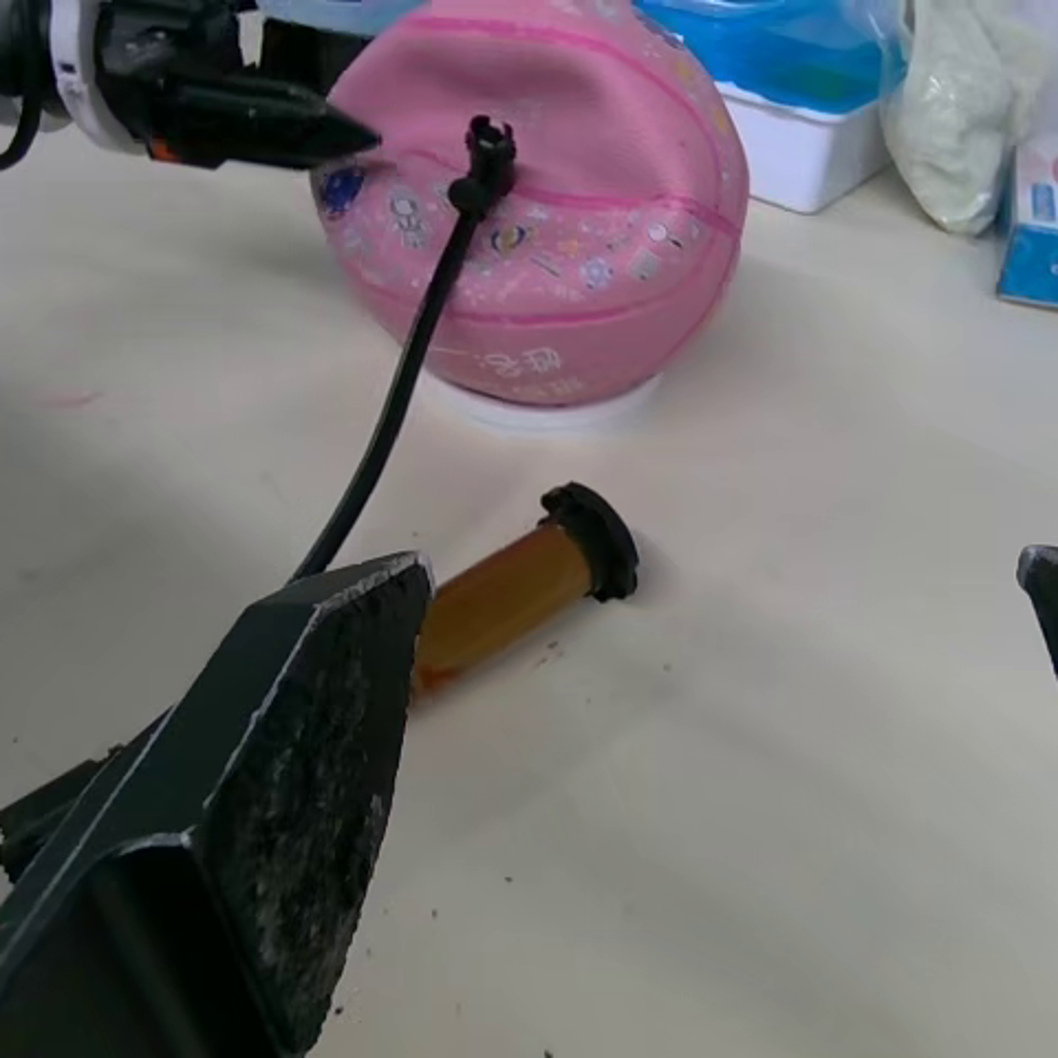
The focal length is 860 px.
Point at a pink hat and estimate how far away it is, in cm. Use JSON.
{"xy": [602, 263], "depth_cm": 30.1}
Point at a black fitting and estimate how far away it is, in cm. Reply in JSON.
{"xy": [578, 508], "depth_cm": 29.7}
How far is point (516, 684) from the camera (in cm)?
28.3
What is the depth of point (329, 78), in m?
0.348
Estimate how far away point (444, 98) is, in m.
0.323
